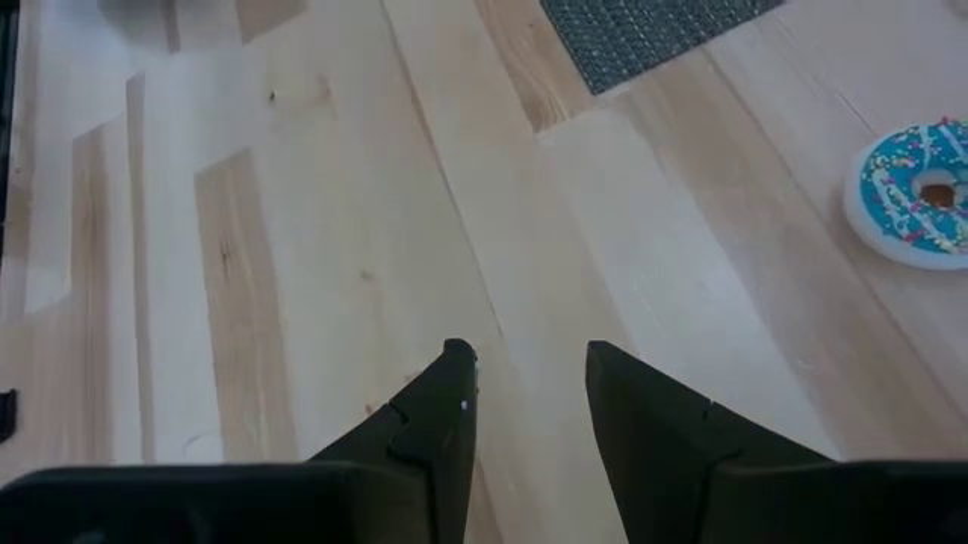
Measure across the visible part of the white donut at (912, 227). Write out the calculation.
True size ≈ 4.2 cm
Opposite edges: (905, 130), (905, 263)
Size in the image = 263 − 130 = 133 px
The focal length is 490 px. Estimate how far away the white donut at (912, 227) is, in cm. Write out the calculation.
Distance from the camera = focal length × true size / size in the image = 490 × 4.2 / 133 = 15.5 cm
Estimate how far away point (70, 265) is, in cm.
27.4
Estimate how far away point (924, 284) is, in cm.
15.6
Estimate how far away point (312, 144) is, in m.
0.250
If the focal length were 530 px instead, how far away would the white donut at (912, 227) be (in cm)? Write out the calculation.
Distance from the camera = focal length × true size / size in the image = 530 × 4.2 / 133 = 16.7 cm
